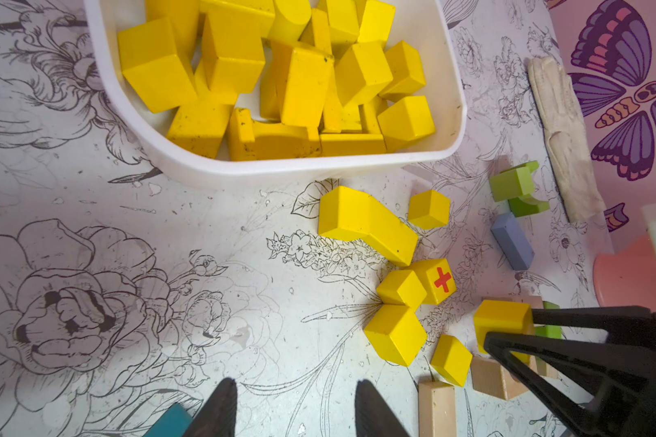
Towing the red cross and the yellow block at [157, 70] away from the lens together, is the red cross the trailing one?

no

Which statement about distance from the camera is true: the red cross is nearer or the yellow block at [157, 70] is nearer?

the yellow block is nearer

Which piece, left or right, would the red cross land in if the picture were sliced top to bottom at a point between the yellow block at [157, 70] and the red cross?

right

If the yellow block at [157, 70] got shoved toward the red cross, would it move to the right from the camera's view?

yes

